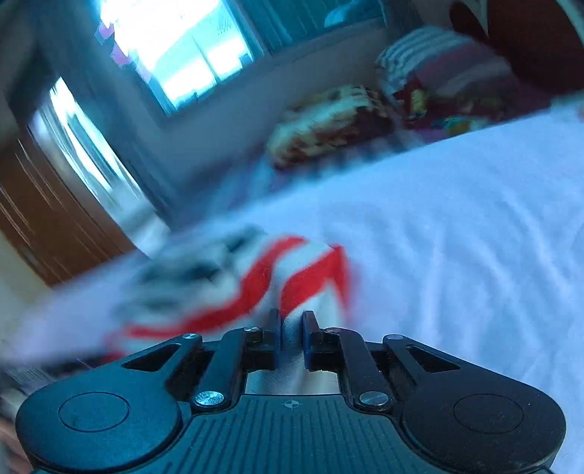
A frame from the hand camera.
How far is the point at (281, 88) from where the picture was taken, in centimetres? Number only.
143.9
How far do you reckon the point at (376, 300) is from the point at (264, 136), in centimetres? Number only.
158.5
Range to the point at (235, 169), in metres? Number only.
1.460
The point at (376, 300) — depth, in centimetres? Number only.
17.5
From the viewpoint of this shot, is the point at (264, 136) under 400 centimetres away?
yep
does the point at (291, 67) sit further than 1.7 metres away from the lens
nope
